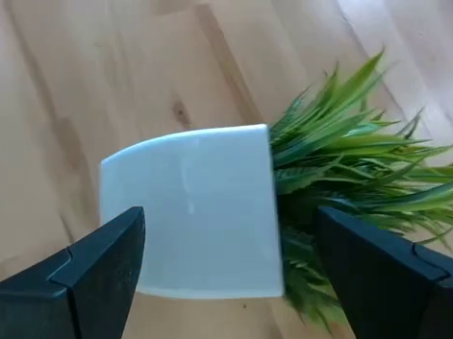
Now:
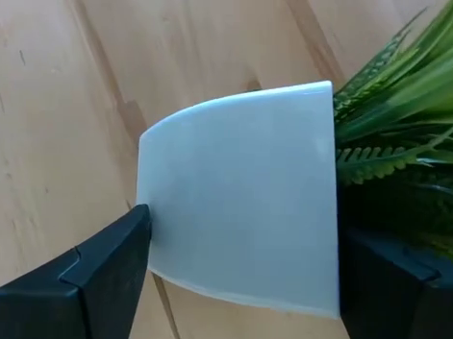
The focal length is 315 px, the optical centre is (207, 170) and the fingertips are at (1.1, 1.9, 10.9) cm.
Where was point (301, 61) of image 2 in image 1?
[219, 92]
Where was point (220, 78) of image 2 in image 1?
[150, 101]
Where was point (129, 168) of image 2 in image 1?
[64, 182]
